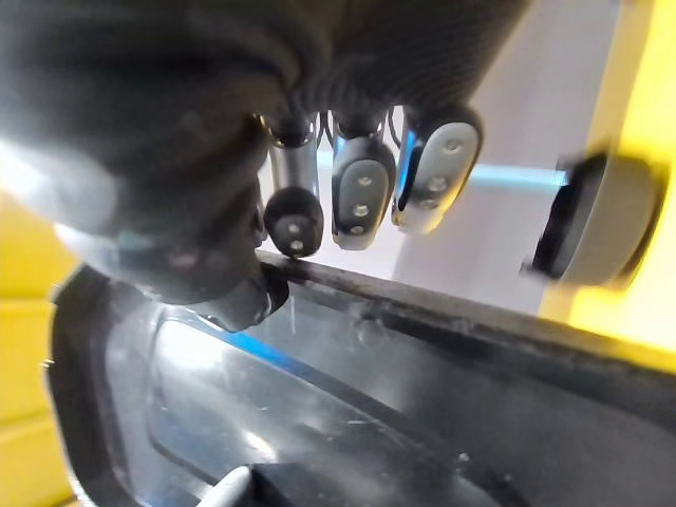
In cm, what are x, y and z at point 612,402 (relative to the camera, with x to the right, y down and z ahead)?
(6.0, 2.9, 6.6)

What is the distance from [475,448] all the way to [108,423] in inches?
8.49

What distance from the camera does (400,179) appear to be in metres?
0.105

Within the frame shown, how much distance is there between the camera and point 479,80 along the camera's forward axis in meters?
0.067

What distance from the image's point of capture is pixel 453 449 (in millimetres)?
100

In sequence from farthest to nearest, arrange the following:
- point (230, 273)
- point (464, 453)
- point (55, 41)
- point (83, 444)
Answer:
point (83, 444) → point (464, 453) → point (230, 273) → point (55, 41)

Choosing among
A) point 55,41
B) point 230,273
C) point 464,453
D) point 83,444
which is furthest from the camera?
point 83,444

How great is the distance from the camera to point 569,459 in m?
0.082

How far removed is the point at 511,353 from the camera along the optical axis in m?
0.073

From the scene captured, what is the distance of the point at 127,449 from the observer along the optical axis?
7.80 inches

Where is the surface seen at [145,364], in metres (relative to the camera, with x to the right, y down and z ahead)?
(-0.094, 0.051, 0.163)

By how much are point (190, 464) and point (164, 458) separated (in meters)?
0.022

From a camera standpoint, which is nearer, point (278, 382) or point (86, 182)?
point (86, 182)

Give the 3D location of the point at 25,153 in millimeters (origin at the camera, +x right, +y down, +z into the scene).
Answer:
(-48, -18, 50)

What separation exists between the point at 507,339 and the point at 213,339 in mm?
108

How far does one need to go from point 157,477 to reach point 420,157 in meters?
0.231

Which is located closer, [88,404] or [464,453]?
[464,453]

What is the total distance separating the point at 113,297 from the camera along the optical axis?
16.2 centimetres

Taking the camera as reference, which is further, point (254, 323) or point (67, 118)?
point (254, 323)

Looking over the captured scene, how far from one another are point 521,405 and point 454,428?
23mm

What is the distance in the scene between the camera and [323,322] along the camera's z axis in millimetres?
99

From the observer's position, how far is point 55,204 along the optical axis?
0.153ft

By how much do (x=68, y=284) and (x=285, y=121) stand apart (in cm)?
18.2
